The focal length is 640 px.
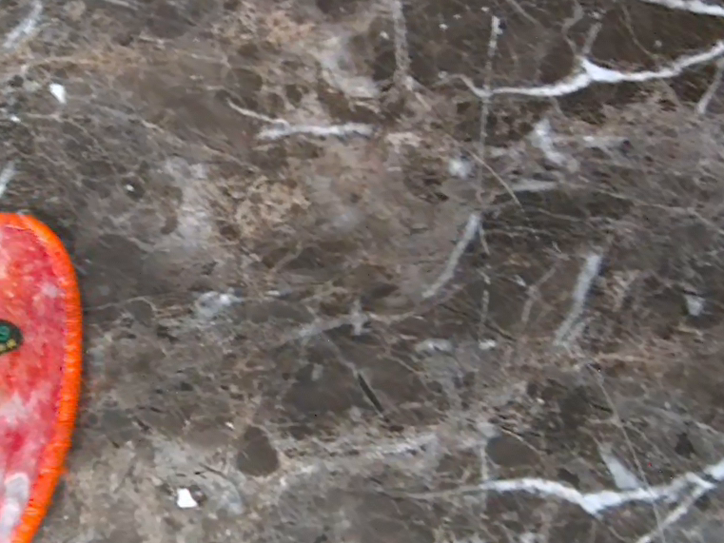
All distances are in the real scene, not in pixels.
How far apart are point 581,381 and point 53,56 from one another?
248 mm

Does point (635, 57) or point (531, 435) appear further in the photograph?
point (635, 57)

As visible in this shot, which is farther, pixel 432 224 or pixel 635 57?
pixel 635 57

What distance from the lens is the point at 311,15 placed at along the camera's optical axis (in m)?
0.288

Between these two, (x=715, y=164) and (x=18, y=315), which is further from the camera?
(x=715, y=164)

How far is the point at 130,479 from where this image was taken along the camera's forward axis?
0.715ft

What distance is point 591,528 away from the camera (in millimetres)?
271

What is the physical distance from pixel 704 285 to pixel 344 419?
169 millimetres

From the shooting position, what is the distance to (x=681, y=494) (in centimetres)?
28.7

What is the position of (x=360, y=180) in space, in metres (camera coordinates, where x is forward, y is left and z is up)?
(0.276, 0.004, 0.035)

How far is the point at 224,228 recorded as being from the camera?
0.826 feet

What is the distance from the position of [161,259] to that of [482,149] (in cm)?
14.6

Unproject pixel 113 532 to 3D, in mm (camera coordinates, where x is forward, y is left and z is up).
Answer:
(212, 89, -87)

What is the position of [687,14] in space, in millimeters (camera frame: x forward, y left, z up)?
(352, -145, 112)

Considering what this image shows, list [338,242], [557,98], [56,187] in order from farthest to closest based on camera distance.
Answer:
[557,98], [338,242], [56,187]

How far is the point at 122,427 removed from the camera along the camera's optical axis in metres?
0.221

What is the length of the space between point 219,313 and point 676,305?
0.194m

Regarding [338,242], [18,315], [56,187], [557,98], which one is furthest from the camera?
[557,98]

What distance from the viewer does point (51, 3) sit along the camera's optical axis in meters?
0.250

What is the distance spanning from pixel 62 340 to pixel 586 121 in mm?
243

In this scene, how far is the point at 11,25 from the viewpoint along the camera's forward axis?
0.242 meters

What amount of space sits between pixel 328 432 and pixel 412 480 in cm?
3.6

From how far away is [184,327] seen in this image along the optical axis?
23.7cm
